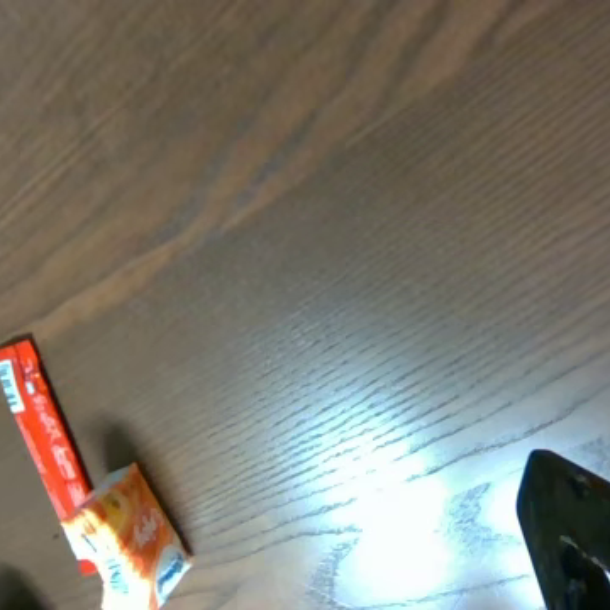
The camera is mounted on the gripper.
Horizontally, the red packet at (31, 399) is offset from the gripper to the left.
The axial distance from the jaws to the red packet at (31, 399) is 8.3 in.
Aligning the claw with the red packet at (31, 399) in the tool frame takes 4.9 in left and 4.8 in down.
